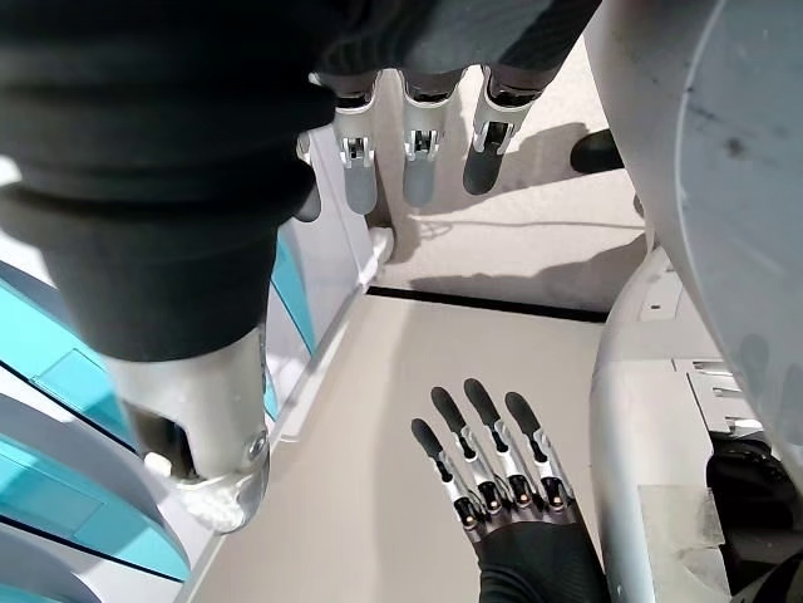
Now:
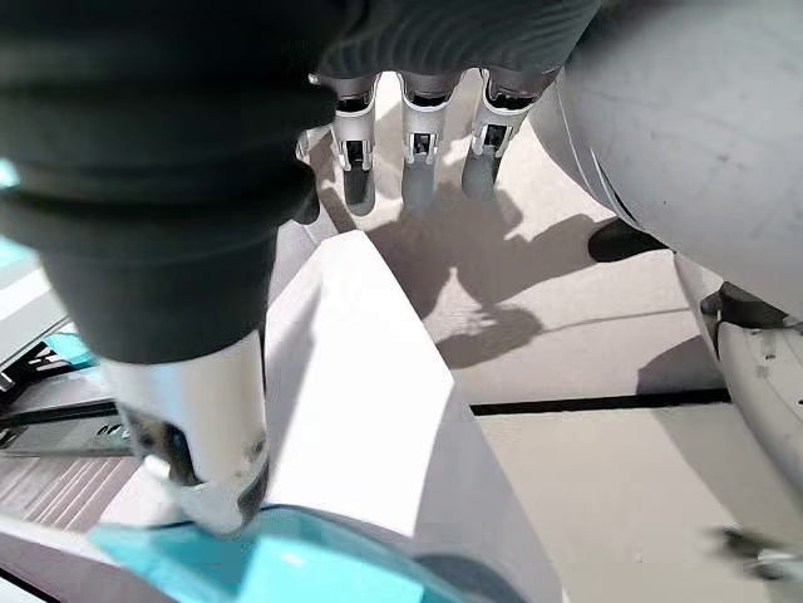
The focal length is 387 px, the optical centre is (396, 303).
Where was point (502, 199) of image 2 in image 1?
hidden
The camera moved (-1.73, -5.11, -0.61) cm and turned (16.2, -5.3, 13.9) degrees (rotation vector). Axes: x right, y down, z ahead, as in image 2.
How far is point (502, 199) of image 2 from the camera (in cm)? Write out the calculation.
Same point in image 1: hidden, so can't triangulate
Estimated depth ≈ 72.9 cm
